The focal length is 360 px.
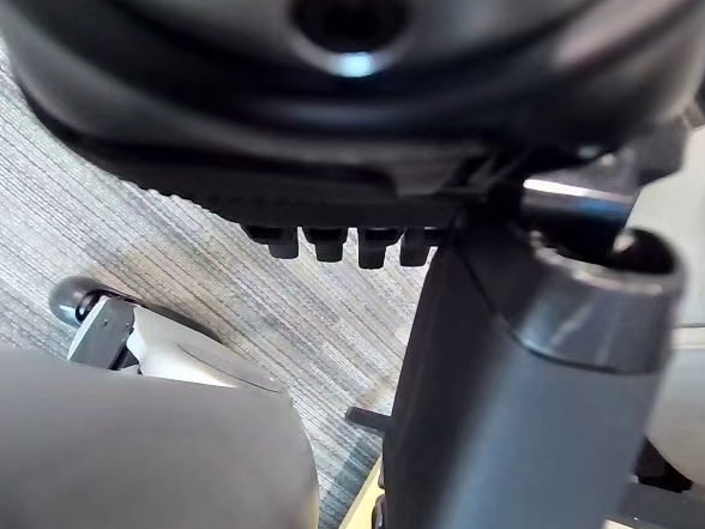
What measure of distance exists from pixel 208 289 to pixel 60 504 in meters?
0.431

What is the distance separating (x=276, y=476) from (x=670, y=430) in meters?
0.766

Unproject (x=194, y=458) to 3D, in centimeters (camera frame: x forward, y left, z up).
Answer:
(11.0, 5.0, -6.2)

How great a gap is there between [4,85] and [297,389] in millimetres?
520

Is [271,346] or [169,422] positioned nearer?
[169,422]

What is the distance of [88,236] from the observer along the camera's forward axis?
1.473 feet

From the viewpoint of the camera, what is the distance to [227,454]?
124 millimetres

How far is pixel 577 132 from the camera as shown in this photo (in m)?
0.046

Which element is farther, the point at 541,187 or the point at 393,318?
the point at 393,318

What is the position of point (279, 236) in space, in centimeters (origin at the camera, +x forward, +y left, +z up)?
(10.6, 2.1, 0.8)

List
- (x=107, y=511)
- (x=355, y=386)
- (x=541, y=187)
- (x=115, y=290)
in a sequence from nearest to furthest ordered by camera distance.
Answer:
(x=541, y=187), (x=107, y=511), (x=115, y=290), (x=355, y=386)

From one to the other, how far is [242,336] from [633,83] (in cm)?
50.3

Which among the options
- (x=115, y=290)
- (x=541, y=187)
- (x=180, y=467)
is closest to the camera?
(x=541, y=187)

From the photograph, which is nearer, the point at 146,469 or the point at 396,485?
the point at 396,485

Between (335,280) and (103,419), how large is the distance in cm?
46.5

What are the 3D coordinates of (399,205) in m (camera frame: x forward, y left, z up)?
(0.062, -0.008, 0.010)

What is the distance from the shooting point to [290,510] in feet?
0.433

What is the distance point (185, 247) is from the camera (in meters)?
0.481

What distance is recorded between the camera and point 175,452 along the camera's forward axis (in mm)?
107

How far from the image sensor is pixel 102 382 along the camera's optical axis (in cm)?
11.2

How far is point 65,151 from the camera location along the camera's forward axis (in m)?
0.453

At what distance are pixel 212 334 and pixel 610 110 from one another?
0.502 metres

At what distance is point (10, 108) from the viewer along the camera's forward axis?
0.438 meters
